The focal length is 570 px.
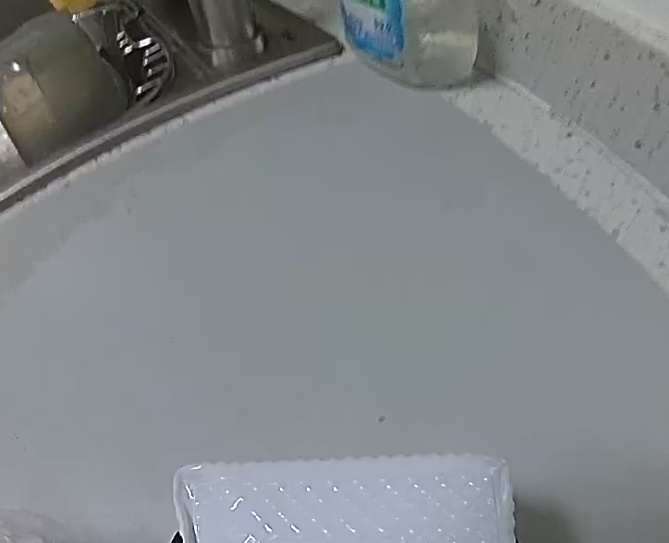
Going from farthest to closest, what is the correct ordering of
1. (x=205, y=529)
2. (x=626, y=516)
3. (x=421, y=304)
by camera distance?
(x=421, y=304), (x=626, y=516), (x=205, y=529)

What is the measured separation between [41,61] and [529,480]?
1.112ft

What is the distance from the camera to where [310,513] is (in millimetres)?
96

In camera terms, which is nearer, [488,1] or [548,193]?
[548,193]

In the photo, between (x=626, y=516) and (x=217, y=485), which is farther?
(x=626, y=516)

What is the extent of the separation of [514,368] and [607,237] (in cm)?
7.1

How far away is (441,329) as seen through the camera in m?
0.175

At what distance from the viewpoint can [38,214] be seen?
9.91 inches

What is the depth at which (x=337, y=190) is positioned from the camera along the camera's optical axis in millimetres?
225

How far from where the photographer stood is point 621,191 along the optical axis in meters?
0.208

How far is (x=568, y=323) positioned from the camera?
17.1 cm

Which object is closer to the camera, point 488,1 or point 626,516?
point 626,516

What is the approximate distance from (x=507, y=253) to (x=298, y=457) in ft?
0.331

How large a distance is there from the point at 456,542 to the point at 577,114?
20.4 centimetres

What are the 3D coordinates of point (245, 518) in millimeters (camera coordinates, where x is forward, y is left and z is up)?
(97, 17, -45)

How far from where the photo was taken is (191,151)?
0.853 ft

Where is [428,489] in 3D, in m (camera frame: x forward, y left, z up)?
(0.096, -0.017, -0.039)

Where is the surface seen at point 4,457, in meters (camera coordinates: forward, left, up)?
(0.165, 0.116, -0.058)

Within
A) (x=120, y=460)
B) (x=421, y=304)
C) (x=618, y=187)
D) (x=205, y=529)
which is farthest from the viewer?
(x=618, y=187)

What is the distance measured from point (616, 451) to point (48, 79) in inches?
13.79

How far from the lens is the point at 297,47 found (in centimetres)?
30.7

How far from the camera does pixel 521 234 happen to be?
0.198 meters
